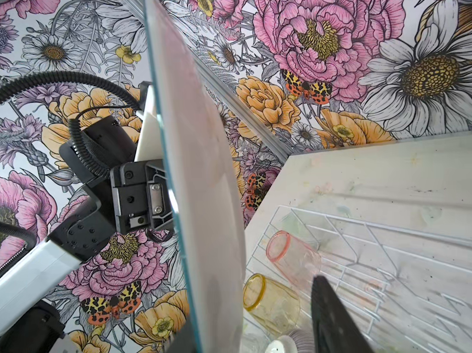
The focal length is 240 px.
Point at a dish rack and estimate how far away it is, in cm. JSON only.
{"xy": [435, 293], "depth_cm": 33.6}
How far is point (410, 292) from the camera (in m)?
0.359
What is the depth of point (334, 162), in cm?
71.7
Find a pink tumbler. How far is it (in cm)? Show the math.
Pixel: (291, 255)
Opposite edges: (282, 273), (308, 245)
Apparent size = √((308 − 282)² + (273 − 245)²) = 38 px
Physical size ≈ 7.3 cm
Depth = focal length × physical size / apparent size = 240 × 7.3 / 38 = 46.1 cm
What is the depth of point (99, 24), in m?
0.747
